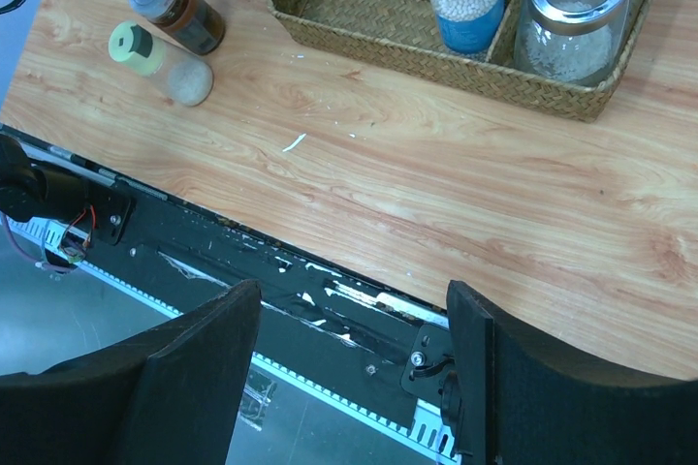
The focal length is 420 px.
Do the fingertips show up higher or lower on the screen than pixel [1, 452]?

Higher

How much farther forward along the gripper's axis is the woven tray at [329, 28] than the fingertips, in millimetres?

Around 342 millimetres

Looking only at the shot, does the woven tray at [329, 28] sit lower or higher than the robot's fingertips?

Higher

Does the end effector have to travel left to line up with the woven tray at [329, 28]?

Yes

